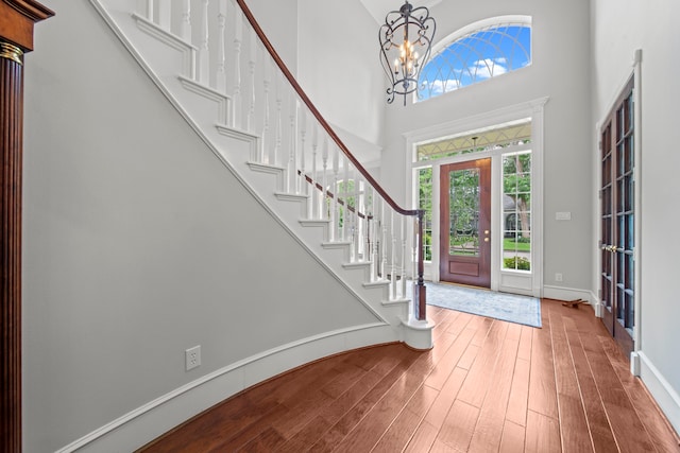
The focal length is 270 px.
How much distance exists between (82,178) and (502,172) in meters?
4.66

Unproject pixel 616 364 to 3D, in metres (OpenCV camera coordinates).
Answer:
(2.01, 1.00, 1.95)

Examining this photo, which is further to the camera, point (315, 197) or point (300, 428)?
point (315, 197)

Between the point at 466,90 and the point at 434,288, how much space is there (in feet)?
10.5

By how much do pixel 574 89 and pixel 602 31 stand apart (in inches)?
31.9

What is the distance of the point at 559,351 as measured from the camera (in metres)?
2.15

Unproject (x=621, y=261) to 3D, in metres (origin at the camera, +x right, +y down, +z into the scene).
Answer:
(2.41, 0.30, 2.30)

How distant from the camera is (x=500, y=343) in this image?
2.29m

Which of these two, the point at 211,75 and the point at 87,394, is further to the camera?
the point at 211,75

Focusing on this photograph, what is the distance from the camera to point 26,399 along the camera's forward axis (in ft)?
3.07

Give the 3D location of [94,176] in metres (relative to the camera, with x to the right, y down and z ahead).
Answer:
(-1.00, -0.20, 1.09)

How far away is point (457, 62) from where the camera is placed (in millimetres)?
4582

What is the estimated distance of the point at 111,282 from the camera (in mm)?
1145

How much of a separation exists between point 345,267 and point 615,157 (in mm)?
2635

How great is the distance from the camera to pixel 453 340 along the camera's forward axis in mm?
2363

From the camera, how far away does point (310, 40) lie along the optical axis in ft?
11.2

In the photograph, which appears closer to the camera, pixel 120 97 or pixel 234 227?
pixel 120 97

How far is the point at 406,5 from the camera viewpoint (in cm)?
244

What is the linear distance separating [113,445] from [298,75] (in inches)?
136

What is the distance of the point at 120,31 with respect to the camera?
114 cm

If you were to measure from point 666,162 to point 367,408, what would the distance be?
2.15 metres

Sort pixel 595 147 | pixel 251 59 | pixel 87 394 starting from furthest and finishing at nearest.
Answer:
pixel 595 147, pixel 251 59, pixel 87 394

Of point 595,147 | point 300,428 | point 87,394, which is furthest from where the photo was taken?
point 595,147
